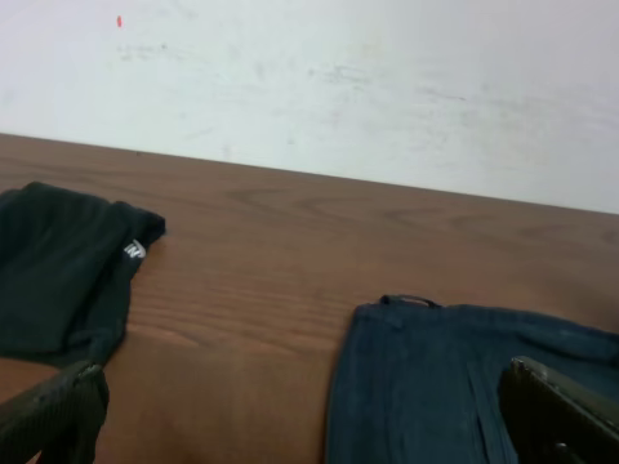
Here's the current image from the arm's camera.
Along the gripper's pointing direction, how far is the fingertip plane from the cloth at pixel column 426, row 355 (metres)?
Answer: roughly 0.177 metres
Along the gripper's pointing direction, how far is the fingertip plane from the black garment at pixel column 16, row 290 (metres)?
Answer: roughly 0.180 metres
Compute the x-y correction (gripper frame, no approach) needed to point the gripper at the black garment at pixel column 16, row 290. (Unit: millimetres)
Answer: 210 millimetres to the left, 97 millimetres down
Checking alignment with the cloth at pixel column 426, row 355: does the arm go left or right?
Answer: right
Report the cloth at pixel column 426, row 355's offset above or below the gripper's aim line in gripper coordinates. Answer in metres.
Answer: 0.153 metres down
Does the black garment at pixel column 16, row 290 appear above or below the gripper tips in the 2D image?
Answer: above
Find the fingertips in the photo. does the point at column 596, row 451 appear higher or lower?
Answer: lower
